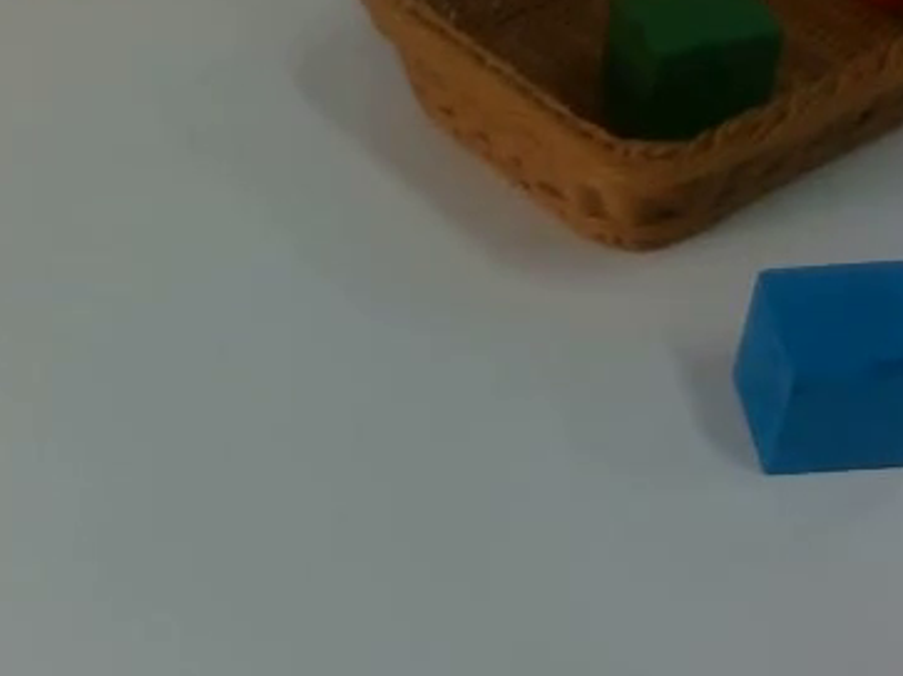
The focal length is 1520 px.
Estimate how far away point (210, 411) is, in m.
0.550
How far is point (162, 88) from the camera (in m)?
0.681
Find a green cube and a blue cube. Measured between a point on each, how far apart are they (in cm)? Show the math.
Green cube: pixel (690, 41), depth ~ 57.0 cm
Blue cube: pixel (844, 364), depth ~ 48.0 cm
Offset in the image plane ~ 13.1 cm
Depth offset = 57.0 - 48.0 = 9.0 cm
Straight-line distance = sqrt(offset in the image plane**2 + depth offset**2) = sqrt(13.1**2 + 9.0**2) = 15.9 cm
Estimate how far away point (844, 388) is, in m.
0.483
